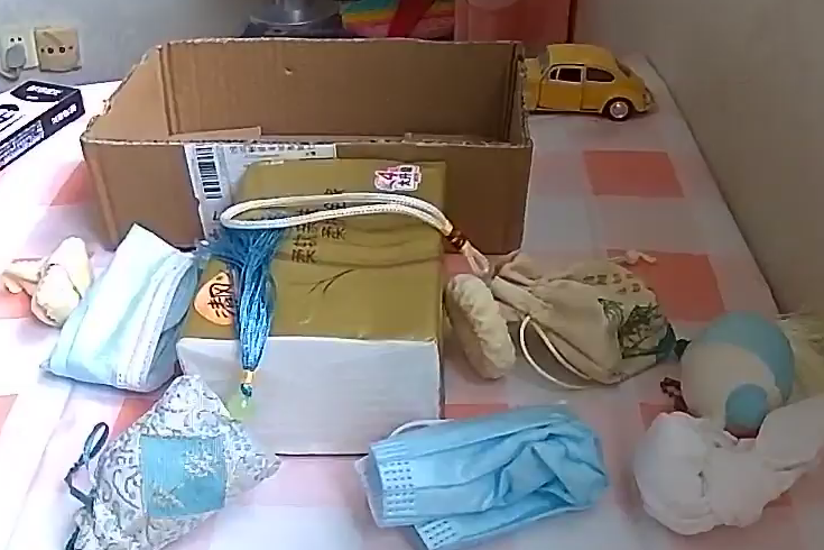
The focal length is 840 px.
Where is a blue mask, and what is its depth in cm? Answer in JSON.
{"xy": [464, 480], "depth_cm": 28.7}
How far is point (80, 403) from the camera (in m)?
0.337
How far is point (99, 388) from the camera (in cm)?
34.3
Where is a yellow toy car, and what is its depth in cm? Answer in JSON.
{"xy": [576, 75], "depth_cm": 54.0}
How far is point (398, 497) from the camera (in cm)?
27.7
